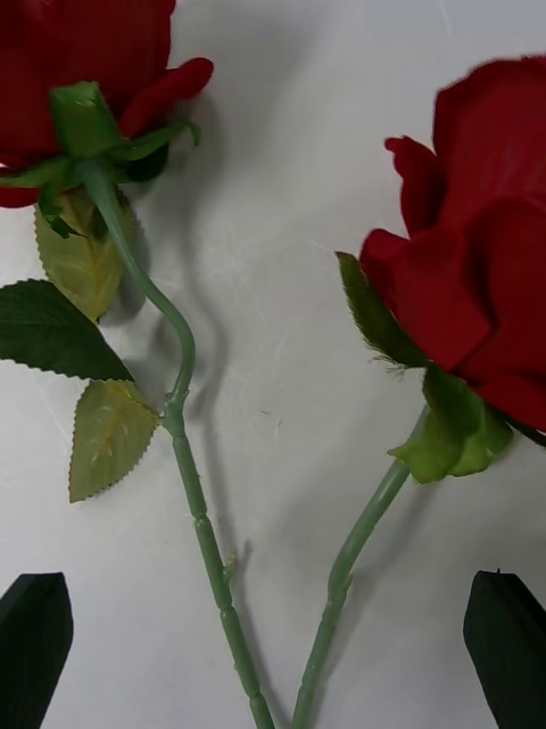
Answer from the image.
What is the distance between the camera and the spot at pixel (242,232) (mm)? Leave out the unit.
153
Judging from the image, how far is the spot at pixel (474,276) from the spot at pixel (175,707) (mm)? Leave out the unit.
193
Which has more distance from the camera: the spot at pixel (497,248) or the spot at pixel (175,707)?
spot at pixel (175,707)
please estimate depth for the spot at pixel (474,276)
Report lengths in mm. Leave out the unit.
78
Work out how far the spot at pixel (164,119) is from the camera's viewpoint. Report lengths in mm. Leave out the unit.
156
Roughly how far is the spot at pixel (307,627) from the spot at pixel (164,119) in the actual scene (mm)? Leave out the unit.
185
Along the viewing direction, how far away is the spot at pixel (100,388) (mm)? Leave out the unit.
171
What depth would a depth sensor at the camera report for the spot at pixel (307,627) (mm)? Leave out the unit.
155
